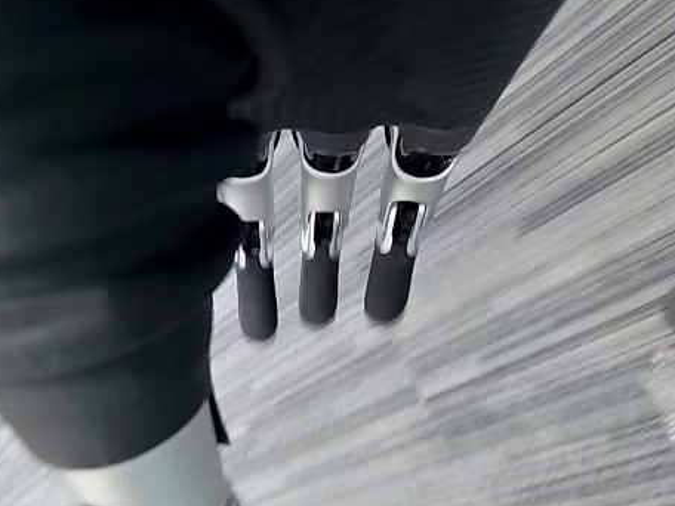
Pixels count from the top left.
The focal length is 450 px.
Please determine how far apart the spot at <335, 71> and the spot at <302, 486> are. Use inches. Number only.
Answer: 32.3
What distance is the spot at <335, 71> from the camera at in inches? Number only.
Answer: 3.1
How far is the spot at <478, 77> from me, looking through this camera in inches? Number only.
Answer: 3.6
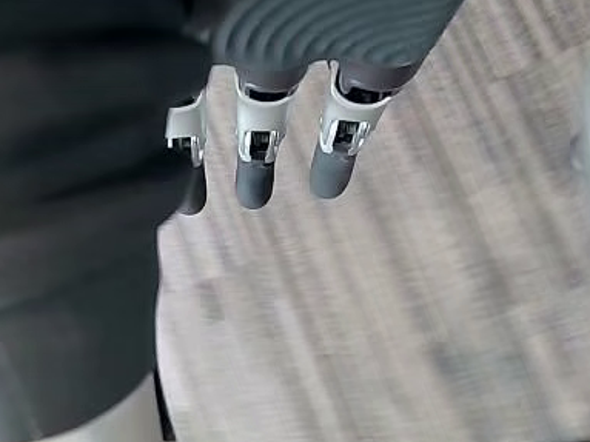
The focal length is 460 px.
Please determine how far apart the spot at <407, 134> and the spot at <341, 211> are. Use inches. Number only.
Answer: 4.7
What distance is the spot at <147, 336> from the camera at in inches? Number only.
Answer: 2.6
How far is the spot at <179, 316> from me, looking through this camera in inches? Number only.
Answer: 26.2
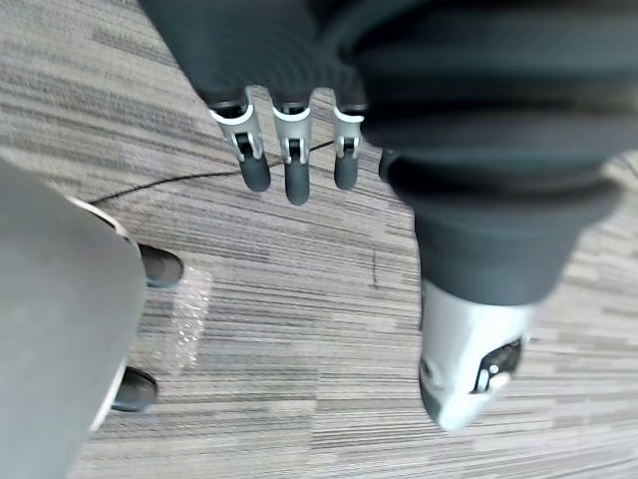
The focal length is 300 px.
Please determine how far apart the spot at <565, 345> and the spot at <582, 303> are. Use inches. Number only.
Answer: 6.4
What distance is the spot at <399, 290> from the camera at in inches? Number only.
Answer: 28.9
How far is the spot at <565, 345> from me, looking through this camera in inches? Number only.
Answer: 38.9
